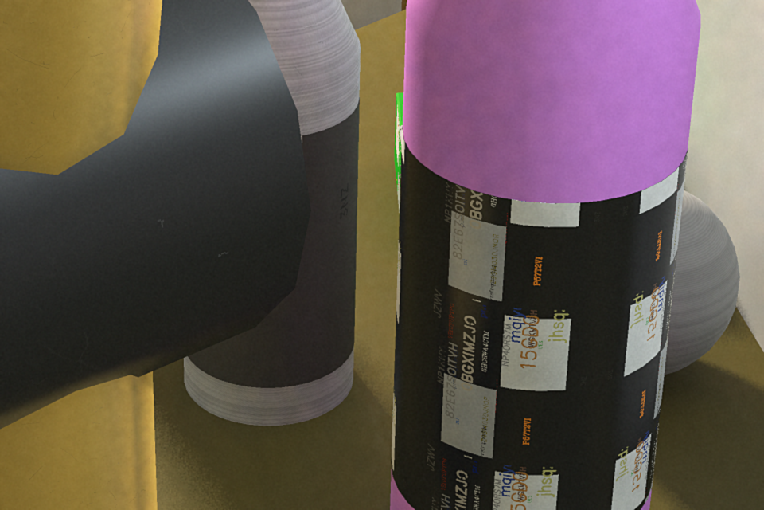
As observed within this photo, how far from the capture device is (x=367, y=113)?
0.94m

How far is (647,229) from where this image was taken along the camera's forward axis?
58.8cm

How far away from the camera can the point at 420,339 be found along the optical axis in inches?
24.18

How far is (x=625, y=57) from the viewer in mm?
557

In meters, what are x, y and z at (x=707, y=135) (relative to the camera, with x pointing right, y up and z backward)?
(0.119, 0.044, -0.832)

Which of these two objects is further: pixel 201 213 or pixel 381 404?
pixel 381 404

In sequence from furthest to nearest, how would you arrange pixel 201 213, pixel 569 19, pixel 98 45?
pixel 569 19, pixel 201 213, pixel 98 45

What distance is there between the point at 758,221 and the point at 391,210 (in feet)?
0.50

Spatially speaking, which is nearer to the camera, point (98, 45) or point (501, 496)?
point (98, 45)

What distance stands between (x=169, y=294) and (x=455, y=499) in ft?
0.55

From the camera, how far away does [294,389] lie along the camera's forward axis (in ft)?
2.43

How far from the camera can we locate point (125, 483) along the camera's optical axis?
51.9 centimetres

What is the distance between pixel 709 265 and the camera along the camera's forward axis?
740 millimetres

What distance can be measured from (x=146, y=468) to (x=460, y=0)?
5.47 inches

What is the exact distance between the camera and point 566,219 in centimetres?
57.5

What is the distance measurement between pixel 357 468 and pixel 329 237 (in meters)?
0.07

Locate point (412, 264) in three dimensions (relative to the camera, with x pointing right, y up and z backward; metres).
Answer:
(0.008, -0.002, -0.608)

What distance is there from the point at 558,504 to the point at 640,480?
1.16 inches

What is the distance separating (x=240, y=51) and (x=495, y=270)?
12.5 centimetres

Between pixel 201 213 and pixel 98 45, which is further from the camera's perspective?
pixel 201 213

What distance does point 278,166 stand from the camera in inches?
19.34

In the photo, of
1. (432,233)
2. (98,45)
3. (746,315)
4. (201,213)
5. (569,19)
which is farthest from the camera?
(746,315)

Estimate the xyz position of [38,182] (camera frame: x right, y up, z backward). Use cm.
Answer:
(-6.9, 1.4, -45.4)
